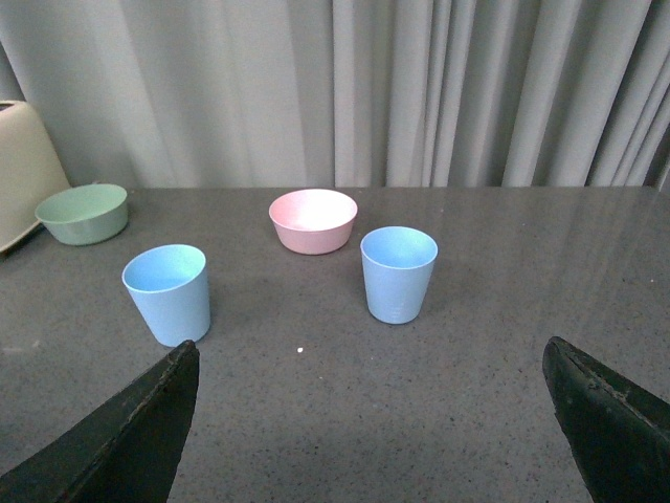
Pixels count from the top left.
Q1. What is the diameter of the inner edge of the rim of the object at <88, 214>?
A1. 11.6 centimeters

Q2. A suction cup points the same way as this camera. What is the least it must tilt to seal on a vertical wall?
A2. 33°

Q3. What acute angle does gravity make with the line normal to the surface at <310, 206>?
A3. 60°

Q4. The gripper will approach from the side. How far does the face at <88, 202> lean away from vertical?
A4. 49°

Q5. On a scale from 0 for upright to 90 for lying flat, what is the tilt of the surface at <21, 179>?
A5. 1°

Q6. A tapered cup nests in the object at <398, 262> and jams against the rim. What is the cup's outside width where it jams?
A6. 7.1 centimeters

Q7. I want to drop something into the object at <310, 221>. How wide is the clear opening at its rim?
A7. 11.2 centimeters

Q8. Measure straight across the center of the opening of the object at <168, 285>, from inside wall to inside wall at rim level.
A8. 7.0 centimeters

